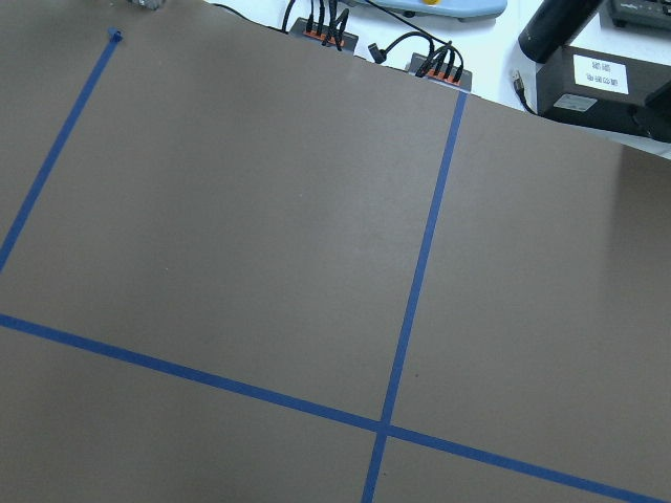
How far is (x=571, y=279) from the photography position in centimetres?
53.4

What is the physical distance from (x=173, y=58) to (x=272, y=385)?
376 mm

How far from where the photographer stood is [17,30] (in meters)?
0.529

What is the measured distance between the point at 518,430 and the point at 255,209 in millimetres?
345

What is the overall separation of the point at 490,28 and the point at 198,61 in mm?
459

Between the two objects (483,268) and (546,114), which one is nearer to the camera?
(483,268)

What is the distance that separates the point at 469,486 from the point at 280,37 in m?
0.526

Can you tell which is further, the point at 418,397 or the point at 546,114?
the point at 546,114

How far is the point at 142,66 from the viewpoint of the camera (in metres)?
0.537

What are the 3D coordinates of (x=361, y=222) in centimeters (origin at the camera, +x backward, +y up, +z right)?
(-51.9, 2.9, 2.6)

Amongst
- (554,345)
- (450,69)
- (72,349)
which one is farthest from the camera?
(450,69)

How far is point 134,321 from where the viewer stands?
45.7 cm

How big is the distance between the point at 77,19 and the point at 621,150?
65.9cm

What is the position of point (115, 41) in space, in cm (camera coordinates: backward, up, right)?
(-54.1, 23.4, -24.7)

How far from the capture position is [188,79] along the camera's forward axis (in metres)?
0.540

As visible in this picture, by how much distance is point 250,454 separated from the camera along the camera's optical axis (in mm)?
437

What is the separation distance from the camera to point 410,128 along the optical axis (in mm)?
563

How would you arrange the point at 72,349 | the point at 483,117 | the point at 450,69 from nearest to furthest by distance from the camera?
the point at 72,349 < the point at 483,117 < the point at 450,69

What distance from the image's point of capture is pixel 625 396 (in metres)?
0.503

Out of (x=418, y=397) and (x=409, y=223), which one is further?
(x=409, y=223)

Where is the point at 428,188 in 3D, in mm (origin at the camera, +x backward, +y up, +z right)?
(-543, 69, 102)

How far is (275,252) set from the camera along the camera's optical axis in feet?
1.628

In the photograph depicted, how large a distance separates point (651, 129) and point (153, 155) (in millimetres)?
659
